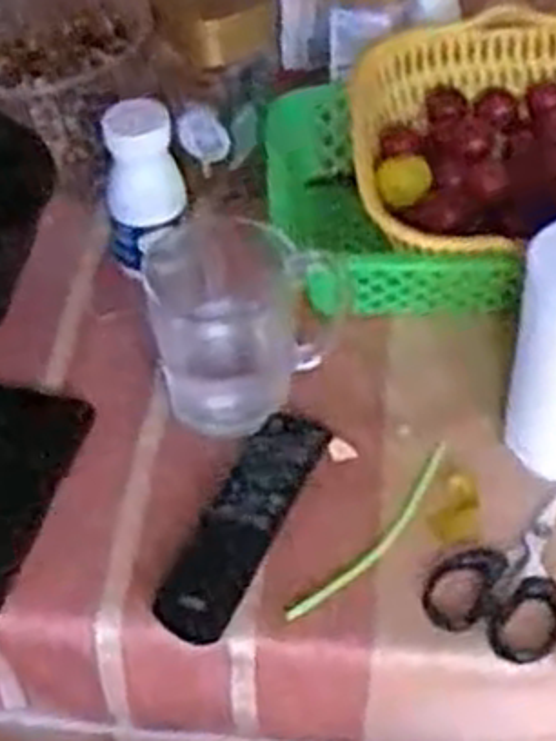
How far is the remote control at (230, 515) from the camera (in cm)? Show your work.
Edges: (302, 415), (176, 637)
Physical size across the line of sight ≈ 13.1 cm
Size in the image = √((302 - 176)² + (637 - 415)²) = 255 px
Focal length ≈ 1290 px
Distance = focal length · physical size / size in the image = 1290 · 13.1 / 255 = 66.3 cm
